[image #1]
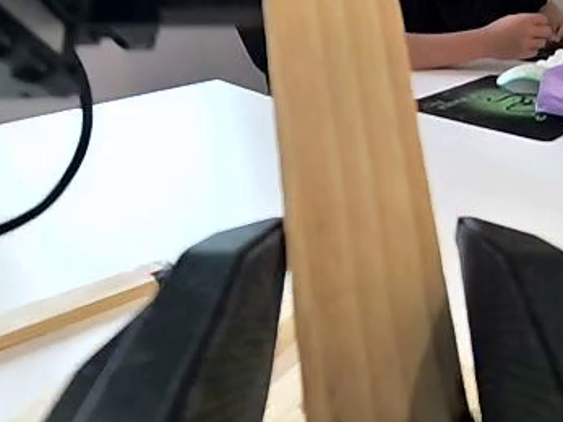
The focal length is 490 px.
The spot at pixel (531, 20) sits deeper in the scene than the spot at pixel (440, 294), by 30.5 inches.
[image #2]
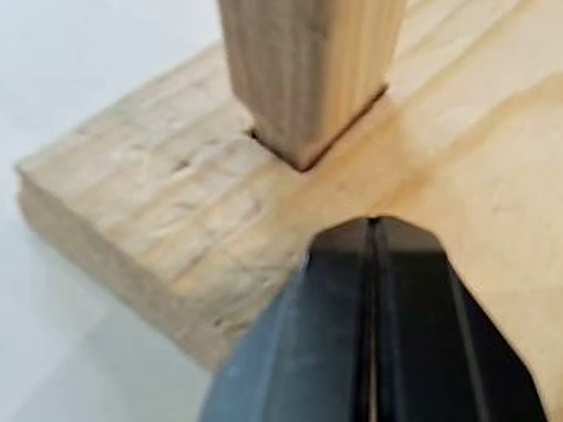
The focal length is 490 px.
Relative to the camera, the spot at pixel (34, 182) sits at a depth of 3.7 inches.
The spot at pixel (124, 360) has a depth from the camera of 4.1 inches.
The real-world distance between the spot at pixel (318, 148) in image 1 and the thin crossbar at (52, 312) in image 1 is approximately 11.5 inches.
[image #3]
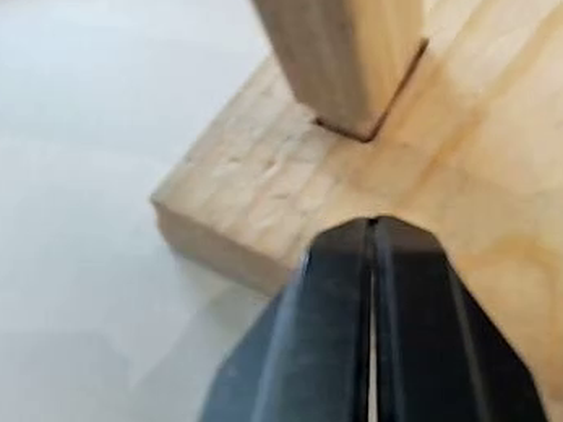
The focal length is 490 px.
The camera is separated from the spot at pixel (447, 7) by 5.0 inches.
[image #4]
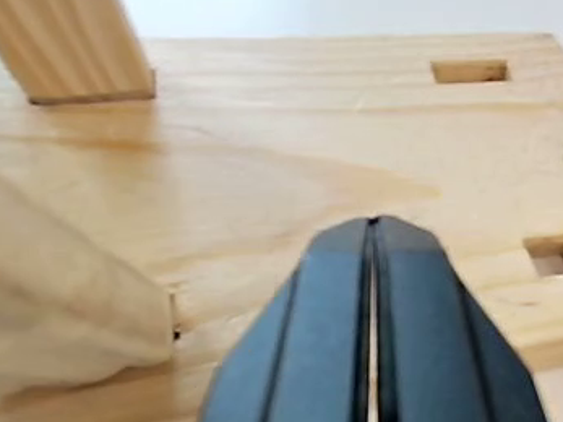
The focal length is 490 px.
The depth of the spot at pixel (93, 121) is 6.5 inches.
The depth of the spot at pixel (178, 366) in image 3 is 4.3 inches.
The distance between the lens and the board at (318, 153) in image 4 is 6.2 inches.
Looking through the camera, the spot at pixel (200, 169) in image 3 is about 4.4 inches away.
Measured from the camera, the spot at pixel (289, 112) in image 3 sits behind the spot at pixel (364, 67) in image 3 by 1.0 inches.
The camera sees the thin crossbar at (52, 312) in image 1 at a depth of 13.2 inches.
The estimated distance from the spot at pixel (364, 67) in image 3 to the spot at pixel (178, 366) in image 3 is 2.8 inches.
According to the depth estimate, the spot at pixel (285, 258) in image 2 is 3.8 inches from the camera.
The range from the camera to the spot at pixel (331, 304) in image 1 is 3.4 inches.
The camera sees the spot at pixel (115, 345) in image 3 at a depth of 4.4 inches.
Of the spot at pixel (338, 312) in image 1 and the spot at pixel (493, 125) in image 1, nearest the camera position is the spot at pixel (338, 312) in image 1.
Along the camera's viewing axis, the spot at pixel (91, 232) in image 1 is 17.5 inches out.
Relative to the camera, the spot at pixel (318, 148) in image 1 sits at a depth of 3.8 inches.
